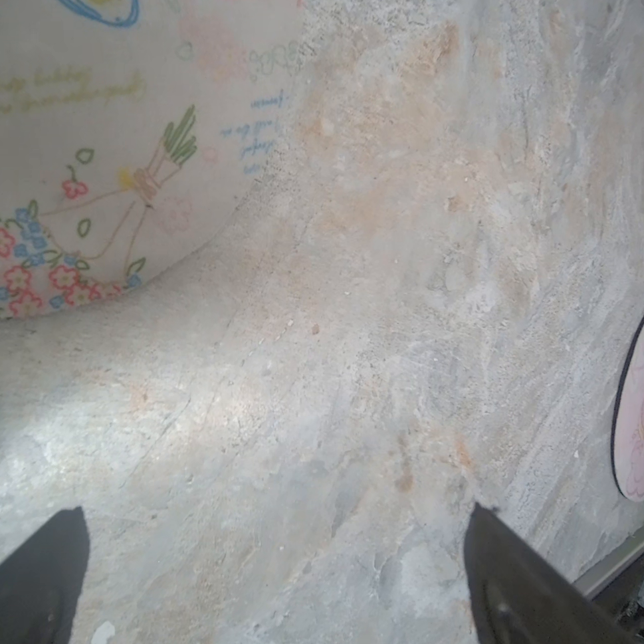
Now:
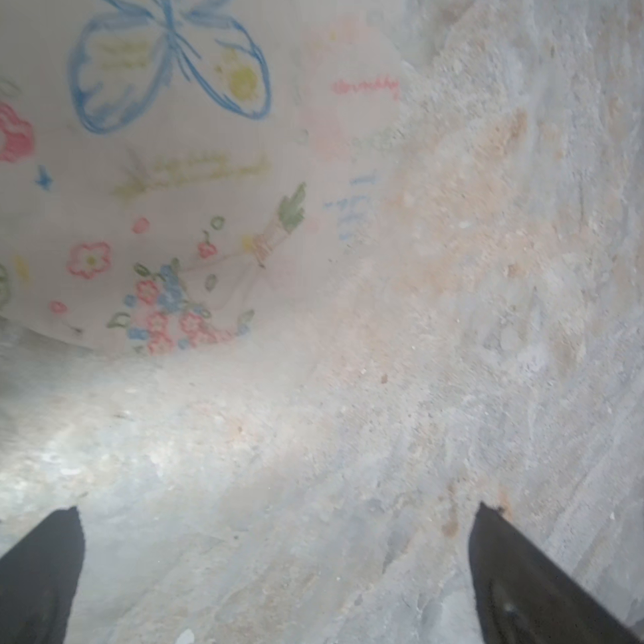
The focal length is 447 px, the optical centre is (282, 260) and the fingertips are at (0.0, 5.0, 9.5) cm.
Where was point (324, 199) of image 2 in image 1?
[220, 125]
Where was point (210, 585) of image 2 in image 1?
[128, 572]
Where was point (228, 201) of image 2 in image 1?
[96, 129]
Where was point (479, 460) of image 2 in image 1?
[431, 409]
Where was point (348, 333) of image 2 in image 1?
[267, 280]
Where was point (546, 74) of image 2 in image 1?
out of view
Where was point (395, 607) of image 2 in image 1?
[349, 570]
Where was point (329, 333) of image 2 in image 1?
[244, 281]
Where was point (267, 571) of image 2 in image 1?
[196, 549]
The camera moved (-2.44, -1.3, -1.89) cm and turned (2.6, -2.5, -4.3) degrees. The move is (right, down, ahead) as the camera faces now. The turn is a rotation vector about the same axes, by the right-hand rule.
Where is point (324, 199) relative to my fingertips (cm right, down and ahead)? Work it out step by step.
Match in image 1: (220, 125)
Lens distortion: small
With the camera's turn undone = (220, 125) rotated by (-2.6, 2.5, 4.3) degrees = (250, 144)
Disparity in x = 250 - 324 = -74 px
Pixels from centre = 250 - 282 = -32 px
Depth = (focal length * move right - pixels from centre * move ahead) / disparity = (447 * (-2.44) - (-32) * (-1.89)) / (-74) = (-1090.68 - 60.48) / (-74) = -1151.16 / (-74) = 15.6 cm
Right of the camera = (x - centre x) * depth / focal length = (324 - 282) * 15.6 / 447 = 1.5 cm
Down from the camera = (y - centre y) * depth / focal length = (199 - 260) * 15.6 / 447 = -2.1 cm
Offset = (right, down, depth) - fingertips = (1.5, -2.1, 15.6) - (0.0, 5.0, 9.5) = (1.5, -7.1, 6.1) cm
Between the fingers? no
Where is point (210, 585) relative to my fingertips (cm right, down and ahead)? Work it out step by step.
Match in image 1: (128, 572)
Lens distortion: small
With the camera's turn undone = (128, 572) rotated by (-2.6, 2.5, 4.3) degrees = (121, 586)
Disparity in x = 121 - 210 = -89 px
Pixels from centre = 121 - 282 = -161 px
Depth = (focal length * move right - pixels from centre * move ahead) / disparity = (447 * (-2.44) - (-161) * (-1.89)) / (-89) = (-1090.68 - 304.29) / (-89) = -1394.97 / (-89) = 15.7 cm
Right of the camera ~ -2.5 cm
Down from the camera ~ 10.7 cm
Offset = (right, down, depth) - fingertips = (-2.5, 10.7, 15.7) - (0.0, 5.0, 9.5) = (-2.5, 5.7, 6.2) cm
Between the fingers? no
